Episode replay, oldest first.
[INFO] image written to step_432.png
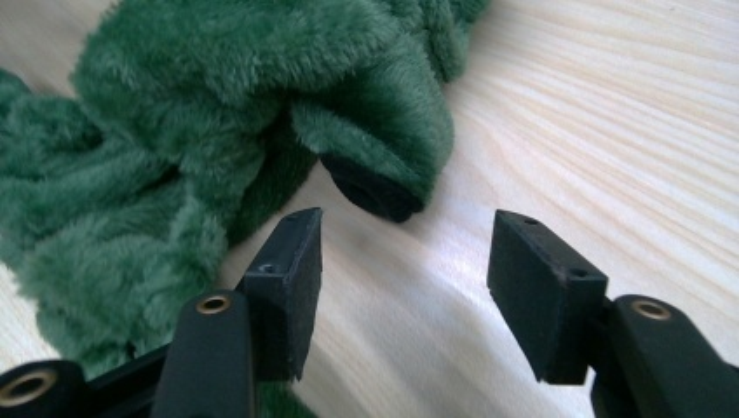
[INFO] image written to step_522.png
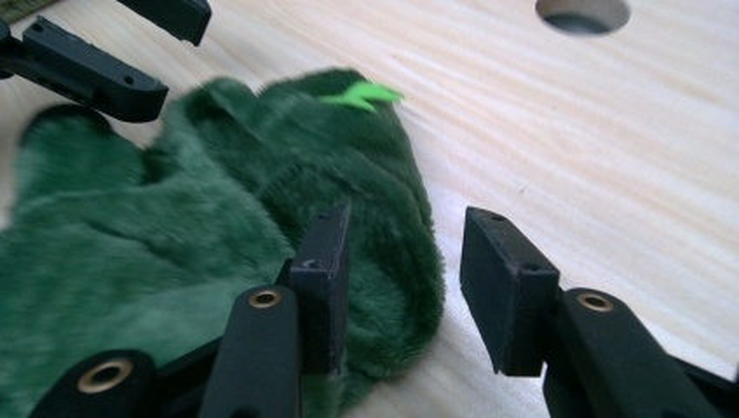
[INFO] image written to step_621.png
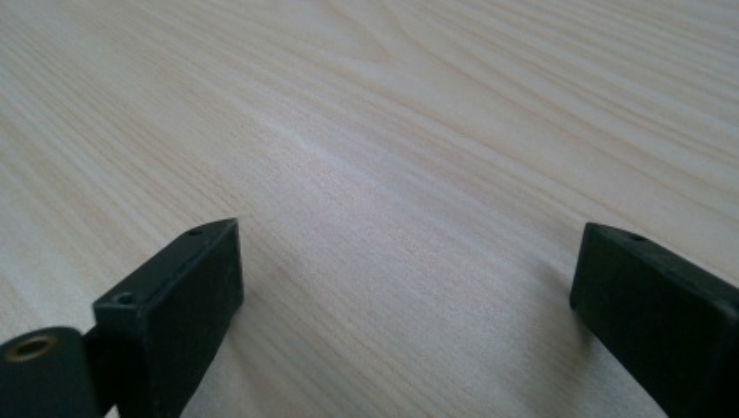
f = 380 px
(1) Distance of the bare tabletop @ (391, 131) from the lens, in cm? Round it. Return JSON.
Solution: {"estimate_cm": 13}
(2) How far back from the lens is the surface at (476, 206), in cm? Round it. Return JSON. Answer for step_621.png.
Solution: {"estimate_cm": 11}
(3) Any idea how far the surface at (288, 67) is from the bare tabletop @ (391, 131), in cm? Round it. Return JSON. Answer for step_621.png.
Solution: {"estimate_cm": 5}
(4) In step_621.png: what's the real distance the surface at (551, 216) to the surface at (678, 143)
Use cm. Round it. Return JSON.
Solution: {"estimate_cm": 6}
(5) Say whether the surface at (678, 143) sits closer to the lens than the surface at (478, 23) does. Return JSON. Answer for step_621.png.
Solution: {"estimate": true}
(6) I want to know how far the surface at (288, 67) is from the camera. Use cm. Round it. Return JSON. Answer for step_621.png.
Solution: {"estimate_cm": 14}
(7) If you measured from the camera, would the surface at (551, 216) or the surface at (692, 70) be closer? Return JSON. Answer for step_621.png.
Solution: {"estimate": "surface at (551, 216)"}
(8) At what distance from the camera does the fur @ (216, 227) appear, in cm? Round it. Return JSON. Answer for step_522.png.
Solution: {"estimate_cm": 10}
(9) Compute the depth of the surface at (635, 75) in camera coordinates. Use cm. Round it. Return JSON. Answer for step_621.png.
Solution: {"estimate_cm": 14}
